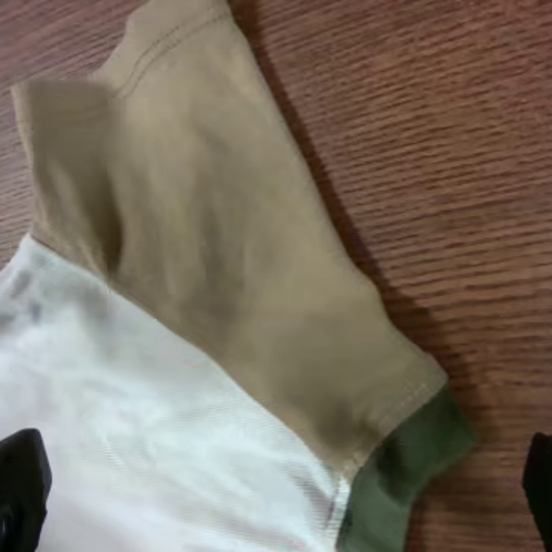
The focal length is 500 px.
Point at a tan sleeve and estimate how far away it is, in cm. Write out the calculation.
Pixel: (183, 209)
Edge pixels: (100, 69), (333, 465)
Size in the image = sqrt((333 - 100)^2 + (465 - 69)^2) = 459 px
True size ≈ 13.6 cm
Depth = focal length * true size / size in the image = 500 * 13.6 / 459 = 14.8 cm
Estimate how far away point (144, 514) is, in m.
0.17
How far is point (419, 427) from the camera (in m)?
0.13
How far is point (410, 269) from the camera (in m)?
0.13
